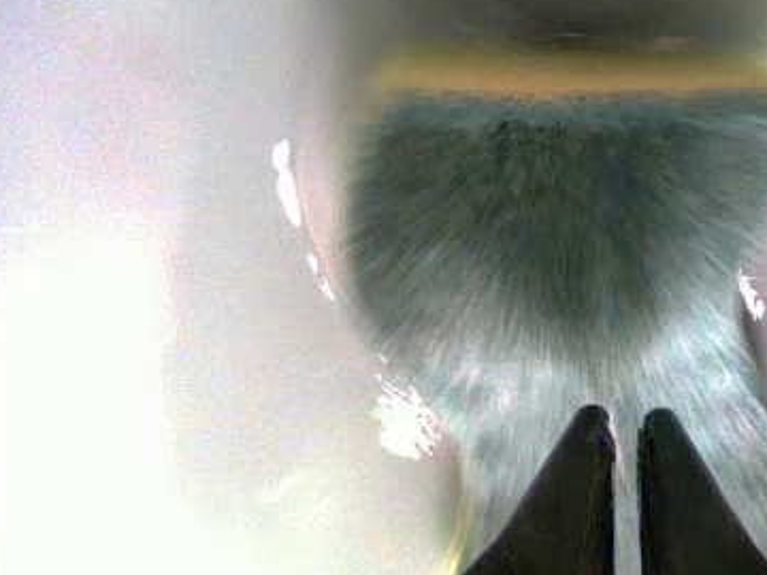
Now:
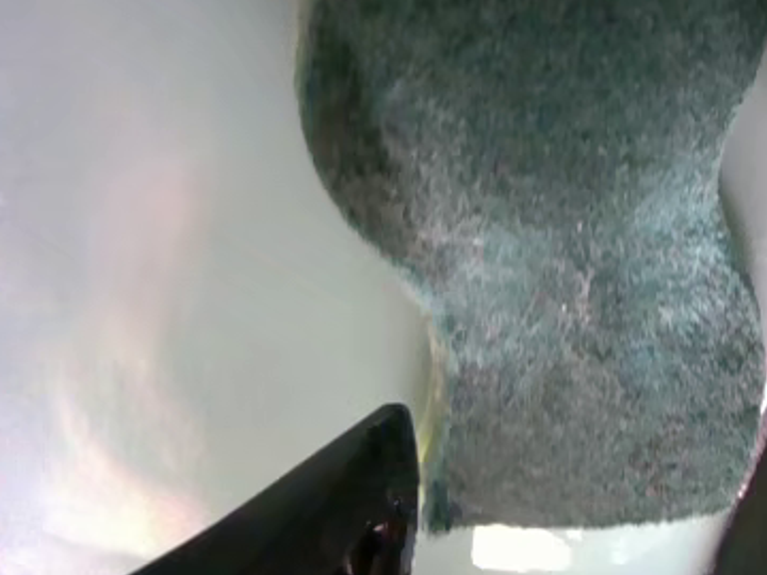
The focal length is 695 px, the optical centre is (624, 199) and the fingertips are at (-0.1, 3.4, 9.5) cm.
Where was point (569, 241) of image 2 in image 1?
[595, 373]
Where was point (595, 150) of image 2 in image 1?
[617, 296]
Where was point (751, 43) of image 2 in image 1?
[764, 199]
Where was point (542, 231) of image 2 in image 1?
[568, 365]
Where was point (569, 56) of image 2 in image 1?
[593, 218]
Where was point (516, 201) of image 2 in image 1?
[545, 342]
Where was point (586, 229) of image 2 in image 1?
[610, 363]
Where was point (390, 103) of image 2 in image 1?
[428, 266]
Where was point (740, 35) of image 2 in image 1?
[753, 192]
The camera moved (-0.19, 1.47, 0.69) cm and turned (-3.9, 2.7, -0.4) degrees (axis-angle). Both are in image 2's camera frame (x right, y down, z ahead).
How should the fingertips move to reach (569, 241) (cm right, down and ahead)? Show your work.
Same point in image 1: (595, 373)
Lens distortion: small
Without the rotation = (595, 373) rotated by (3.9, -2.7, 0.4) degrees = (562, 324)
Shift in y = 324 − 241 = 83 px
Pixels from centre = 324 − 199 = 125 px
Depth = (focal length × move down − pixels from centre × move ahead) / shift = (695 × 1.47 − 125 × 0.69) / 83 = (1021.65 − 86.25) / 83 = 935.4 / 83 = 11.3 cm
Right of the camera = (x − centre x) × depth / focal length = (569 − 624) × 11.3 / 695 = -0.9 cm
Down from the camera = (y − centre y) × depth / focal length = (241 − 199) × 11.3 / 695 = 0.7 cm
From the fingertips = (right, down, depth) − fingertips = (-0.9, 0.7, 11.3) − (-0.1, 3.4, 9.5) = (-0.8, -2.7, 1.8) cm
Would the fingertips close on that exact spot? no
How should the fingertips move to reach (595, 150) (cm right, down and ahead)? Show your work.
Same point in image 1: (617, 296)
Lens distortion: small
Without the rotation = (617, 296) rotated by (3.9, -2.7, 0.4) degrees = (584, 248)
Shift in y = 248 − 150 = 98 px
Pixels from centre = 248 − 199 = 49 px
Depth = (focal length × move down − pixels from centre × move ahead) / shift = (695 × 1.47 − 49 × 0.69) / 98 = (1021.65 − 33.81) / 98 = 987.84 / 98 = 10.1 cm
Right of the camera = (x − centre x) × depth / focal length = (595 − 624) × 10.1 / 695 = -0.4 cm
Down from the camera = (y − centre y) × depth / focal length = (150 − 199) × 10.1 / 695 = -0.7 cm
From the fingertips = (right, down, depth) − fingertips = (-0.4, -0.7, 10.1) − (-0.1, 3.4, 9.5) = (-0.3, -4.1, 0.6) cm
Would the fingertips close on that exact spot? no
